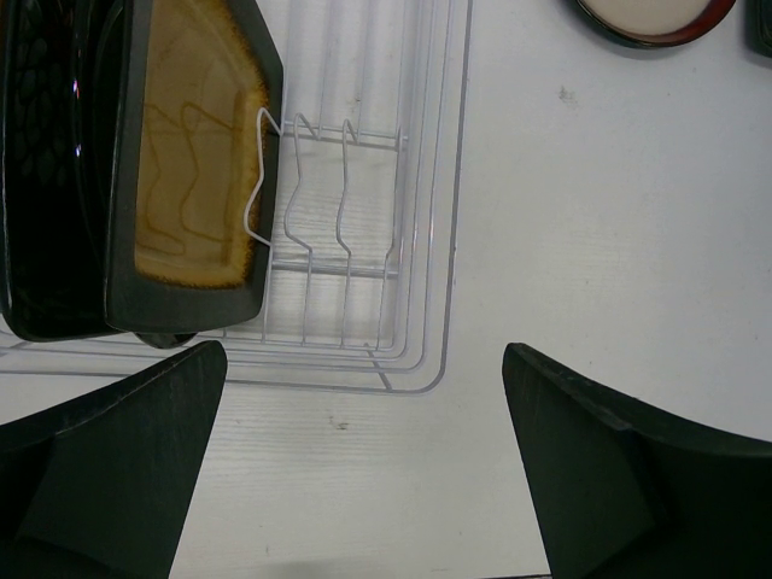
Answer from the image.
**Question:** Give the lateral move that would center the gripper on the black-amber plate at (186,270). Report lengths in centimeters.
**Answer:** left 9.6 cm

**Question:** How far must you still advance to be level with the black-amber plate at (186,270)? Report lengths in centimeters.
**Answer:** 8.3 cm

